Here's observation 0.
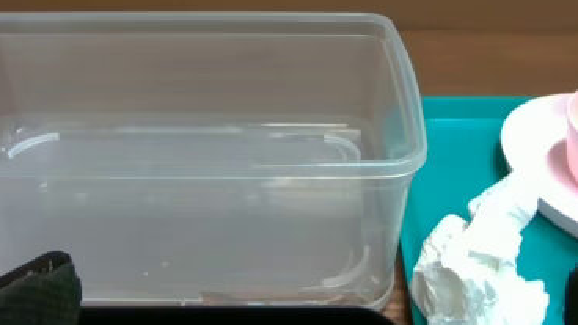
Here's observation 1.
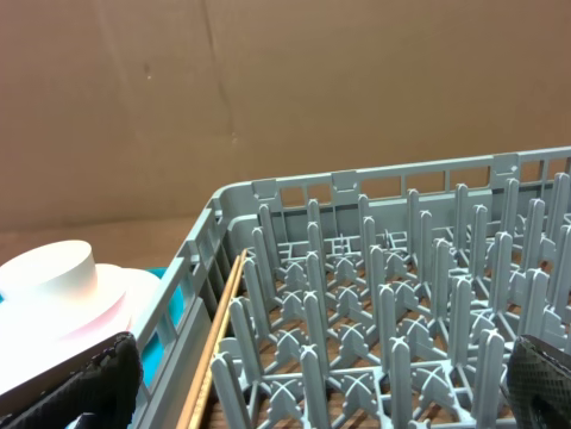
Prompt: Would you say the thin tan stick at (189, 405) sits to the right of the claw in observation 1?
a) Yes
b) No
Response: b

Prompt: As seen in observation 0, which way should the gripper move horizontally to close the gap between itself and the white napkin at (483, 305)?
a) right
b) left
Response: a

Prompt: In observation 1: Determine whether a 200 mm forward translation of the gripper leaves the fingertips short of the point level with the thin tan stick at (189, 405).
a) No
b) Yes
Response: a

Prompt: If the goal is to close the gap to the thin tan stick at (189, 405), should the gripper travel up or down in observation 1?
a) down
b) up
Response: a

